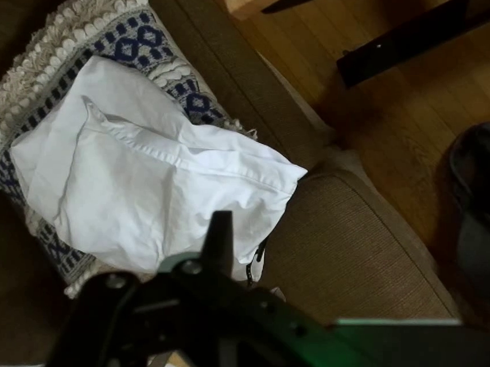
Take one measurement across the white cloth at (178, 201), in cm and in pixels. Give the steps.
Real size ≈ 33.1 cm
Edges: (41, 122), (257, 247)
Apparent size = √((257 - 41)² + (247 - 122)²) = 250 px
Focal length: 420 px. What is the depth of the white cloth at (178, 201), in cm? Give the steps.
Distance from the camera = focal length · real size / apparent size = 420 · 33.1 / 250 = 55.6 cm
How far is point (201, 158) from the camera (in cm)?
51.6
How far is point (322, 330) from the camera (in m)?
0.09
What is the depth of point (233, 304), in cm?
9.3
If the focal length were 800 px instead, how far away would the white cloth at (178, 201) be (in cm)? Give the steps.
Distance from the camera = focal length · real size / apparent size = 800 · 33.1 / 250 = 105.9 cm
